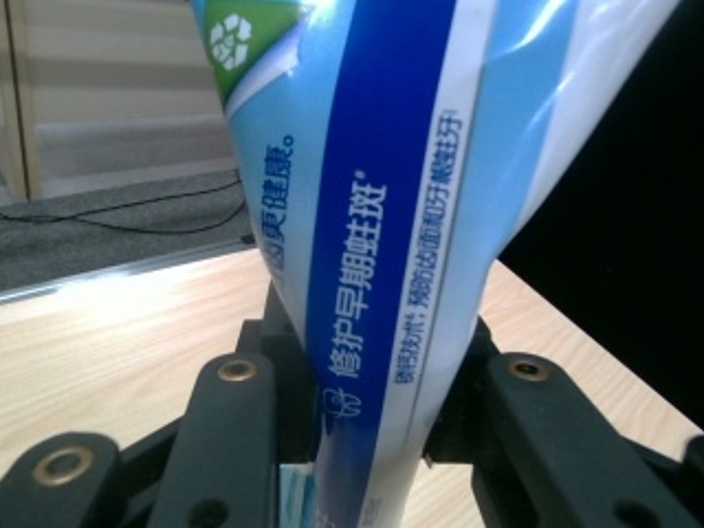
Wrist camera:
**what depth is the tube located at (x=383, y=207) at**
About 2.4 in.

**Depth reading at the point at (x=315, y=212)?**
About 2.4 in.

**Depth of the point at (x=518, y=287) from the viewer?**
About 23.4 in.

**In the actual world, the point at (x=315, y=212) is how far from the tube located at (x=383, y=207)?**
About 0.3 in.

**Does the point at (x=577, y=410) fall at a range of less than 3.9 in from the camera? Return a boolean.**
True

